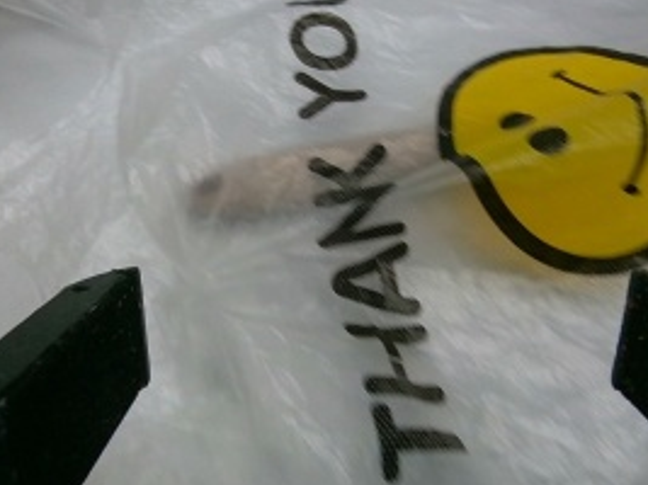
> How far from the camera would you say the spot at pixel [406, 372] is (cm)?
15.6
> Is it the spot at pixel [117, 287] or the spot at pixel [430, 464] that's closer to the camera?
spot at pixel [117, 287]
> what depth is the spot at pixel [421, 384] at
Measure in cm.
15.5
